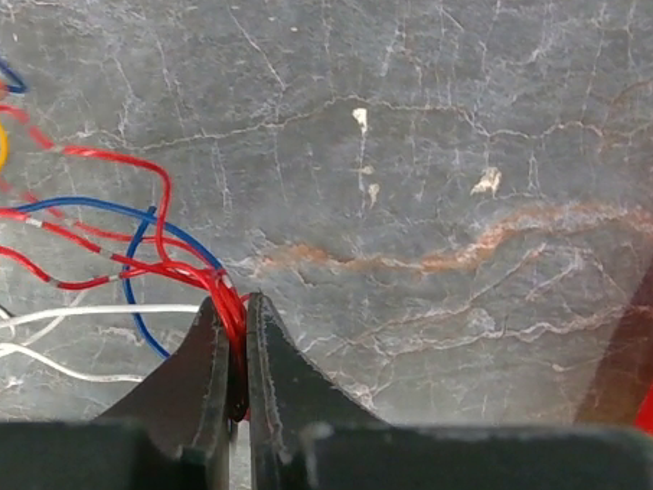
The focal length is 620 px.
Question: Say how much deeper the surface at <513, 39> sits than the surface at <195, 355>.
Answer: 10.8 centimeters

Question: Estimate how far from the lens the surface at <46, 255> is.
Answer: 20.2 centimeters

Question: Report the point-to-point distance between the surface at <374, 399> and the surface at <539, 170>.
Answer: 9.6 centimeters

Question: How far off is the surface at <7, 410> from whoever took this picture?
Answer: 20.9 centimeters

Question: What is the direct line distance between the surface at <7, 410> and the surface at <330, 72>?
Answer: 16.2 centimeters

Question: How far away does the surface at <330, 72> sit from the point where this was shot?
Answer: 20.4 centimeters

Question: Please report the distance between the lens and the surface at <374, 399>.
Answer: 22.3 centimeters

Question: Find the depth of the surface at <539, 170>.
Answer: 21.7 centimeters

